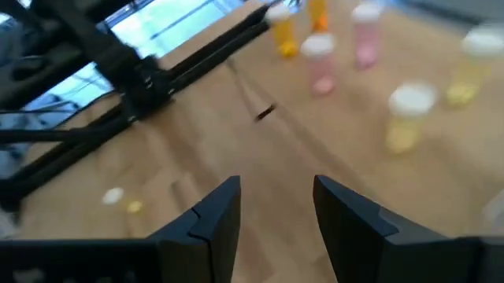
Suppose the pink bottle located at (317, 46) is to be moved into the pale yellow bottle located at (412, 101)'s column of the photo. Is the needed shift toward the right?
Answer:
yes
If I tell someone standing where the camera is to look left of the pale yellow bottle located at (412, 101) to find the pink bottle located at (317, 46), is that correct advice?
Answer:
yes
To drag a selection box from the center of the pink bottle located at (317, 46) to the center of the pale yellow bottle located at (412, 101) in top-origin pixel coordinates, would the y displacement be positive or negative?
Answer:
positive
